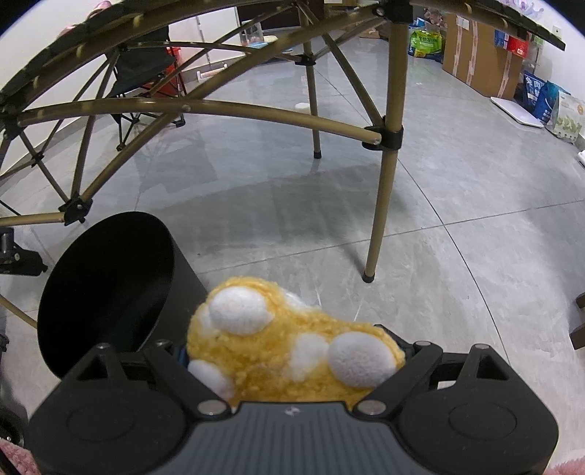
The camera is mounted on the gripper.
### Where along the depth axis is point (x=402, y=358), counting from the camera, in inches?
3.2

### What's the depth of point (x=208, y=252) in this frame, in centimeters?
59.3

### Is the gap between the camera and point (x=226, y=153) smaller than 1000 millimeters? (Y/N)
Y

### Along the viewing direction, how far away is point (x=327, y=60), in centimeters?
141.8

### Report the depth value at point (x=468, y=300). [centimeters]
46.9

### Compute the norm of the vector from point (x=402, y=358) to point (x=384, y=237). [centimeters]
52.4

